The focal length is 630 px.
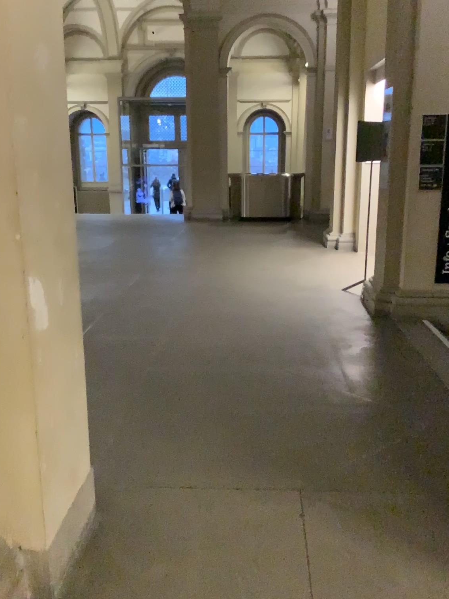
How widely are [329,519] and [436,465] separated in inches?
29.2

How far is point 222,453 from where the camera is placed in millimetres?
3318

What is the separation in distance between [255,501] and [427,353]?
8.28 feet

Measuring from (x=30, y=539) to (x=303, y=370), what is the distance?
8.66 feet

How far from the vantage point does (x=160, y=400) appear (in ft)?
13.1

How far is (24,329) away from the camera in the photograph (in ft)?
6.61

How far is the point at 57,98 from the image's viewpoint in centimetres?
229

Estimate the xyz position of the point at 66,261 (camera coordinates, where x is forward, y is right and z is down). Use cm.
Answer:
(236, -59, -14)

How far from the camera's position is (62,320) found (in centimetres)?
235

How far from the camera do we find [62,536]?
226 cm

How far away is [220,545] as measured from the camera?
255 cm

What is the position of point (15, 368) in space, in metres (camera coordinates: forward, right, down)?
(2.03, -0.67, 0.22)

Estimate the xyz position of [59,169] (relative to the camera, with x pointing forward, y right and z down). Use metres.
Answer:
(2.31, -0.60, -0.47)

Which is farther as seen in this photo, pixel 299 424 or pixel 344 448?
pixel 299 424

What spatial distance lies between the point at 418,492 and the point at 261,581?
3.18ft

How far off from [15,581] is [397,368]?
3163 millimetres

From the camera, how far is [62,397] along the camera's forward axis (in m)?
2.32

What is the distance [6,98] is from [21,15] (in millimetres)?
307

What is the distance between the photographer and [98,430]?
359 centimetres
